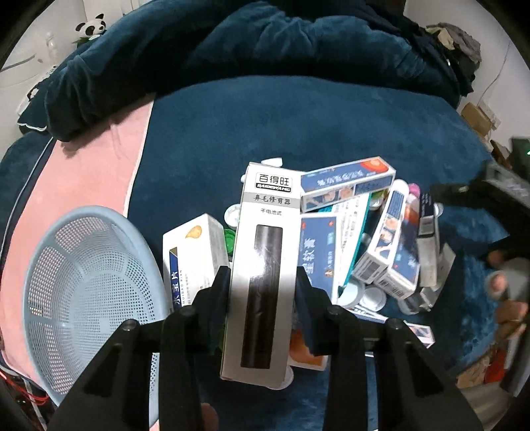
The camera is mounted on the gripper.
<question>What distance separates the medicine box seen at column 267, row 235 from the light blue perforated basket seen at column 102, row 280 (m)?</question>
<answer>Best guess: 0.220 metres.</answer>
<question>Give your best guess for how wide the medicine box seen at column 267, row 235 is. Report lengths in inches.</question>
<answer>Probably around 1.4 inches.</answer>
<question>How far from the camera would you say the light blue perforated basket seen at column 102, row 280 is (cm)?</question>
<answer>Estimated at 18.2 centimetres.</answer>
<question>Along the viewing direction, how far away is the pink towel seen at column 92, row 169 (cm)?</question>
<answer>Maybe 28.8 centimetres.</answer>
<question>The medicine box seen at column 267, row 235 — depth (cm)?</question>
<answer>It's about 11.9 centimetres away.</answer>
